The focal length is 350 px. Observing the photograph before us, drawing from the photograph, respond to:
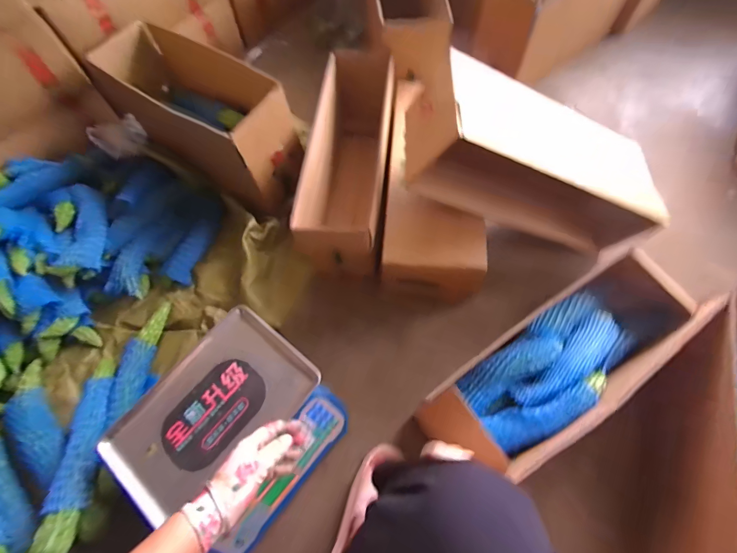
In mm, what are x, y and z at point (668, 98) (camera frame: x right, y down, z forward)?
(936, -556, 1106)

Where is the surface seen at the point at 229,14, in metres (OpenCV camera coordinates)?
(-0.445, -0.835, 1.132)

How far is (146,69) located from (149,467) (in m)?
0.971

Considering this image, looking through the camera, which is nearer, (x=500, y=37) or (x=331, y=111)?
(x=331, y=111)

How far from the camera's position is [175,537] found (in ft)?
1.146

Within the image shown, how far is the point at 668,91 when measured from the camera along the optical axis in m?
1.120

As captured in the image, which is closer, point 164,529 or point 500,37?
point 164,529

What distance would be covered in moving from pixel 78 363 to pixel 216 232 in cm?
41.1

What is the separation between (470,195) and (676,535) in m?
0.699

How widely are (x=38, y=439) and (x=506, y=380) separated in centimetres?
86.6

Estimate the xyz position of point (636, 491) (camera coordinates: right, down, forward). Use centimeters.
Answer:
(47.7, 38.2, 63.2)

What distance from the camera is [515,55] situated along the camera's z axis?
987 millimetres

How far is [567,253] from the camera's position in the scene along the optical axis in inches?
31.62

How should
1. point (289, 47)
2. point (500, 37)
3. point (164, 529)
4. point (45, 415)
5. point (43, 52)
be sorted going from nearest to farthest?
point (164, 529) < point (45, 415) < point (43, 52) < point (500, 37) < point (289, 47)

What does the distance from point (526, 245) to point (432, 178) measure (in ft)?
0.869

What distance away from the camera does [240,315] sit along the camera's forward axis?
69.9cm

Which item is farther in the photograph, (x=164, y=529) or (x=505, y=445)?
(x=505, y=445)

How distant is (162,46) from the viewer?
973 mm

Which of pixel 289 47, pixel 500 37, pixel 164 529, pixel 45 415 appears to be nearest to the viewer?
pixel 164 529

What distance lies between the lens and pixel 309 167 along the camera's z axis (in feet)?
2.506

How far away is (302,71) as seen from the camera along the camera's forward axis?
47.20 inches

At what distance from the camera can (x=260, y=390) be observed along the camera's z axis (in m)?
0.648

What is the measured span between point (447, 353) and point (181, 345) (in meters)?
0.602
